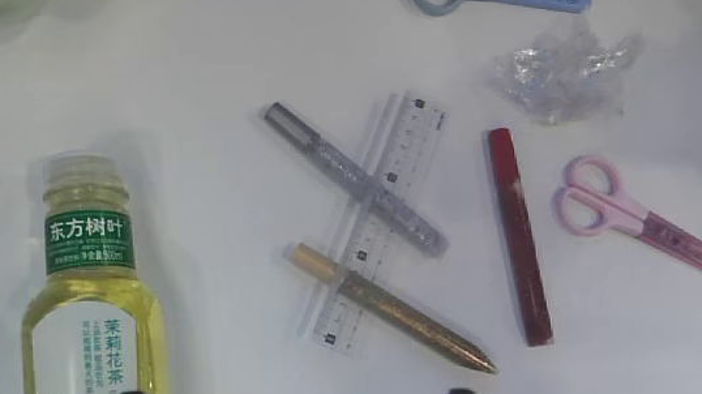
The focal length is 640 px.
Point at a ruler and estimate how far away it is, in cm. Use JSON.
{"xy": [412, 136], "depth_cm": 37.6}
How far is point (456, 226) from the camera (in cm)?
38.3
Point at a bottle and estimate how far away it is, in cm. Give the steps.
Position in the image: (91, 335)
Edge pixels: (25, 381), (166, 373)
Size in pixels = sqrt((166 - 25)**2 + (381 - 373)**2) = 141 px
True size ~ 6.1 cm
Depth = focal length * true size / size in pixels = 640 * 6.1 / 141 = 27.7 cm
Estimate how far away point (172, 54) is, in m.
0.38
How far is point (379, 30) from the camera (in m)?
0.40
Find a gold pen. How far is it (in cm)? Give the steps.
Position in the image: (442, 339)
Edge pixels: (293, 249), (495, 373)
Size in pixels = sqrt((495 - 293)**2 + (373 - 249)**2) = 237 px
True size ~ 13.2 cm
Depth = focal length * true size / size in pixels = 640 * 13.2 / 237 = 35.6 cm
